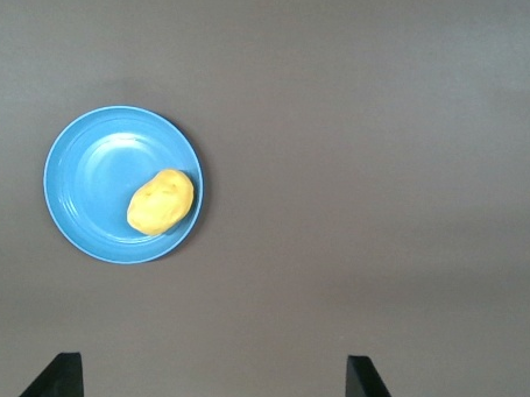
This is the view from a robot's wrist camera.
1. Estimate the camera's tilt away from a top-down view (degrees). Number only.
8
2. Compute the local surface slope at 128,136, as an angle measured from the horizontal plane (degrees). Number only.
8
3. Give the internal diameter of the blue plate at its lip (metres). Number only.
0.19
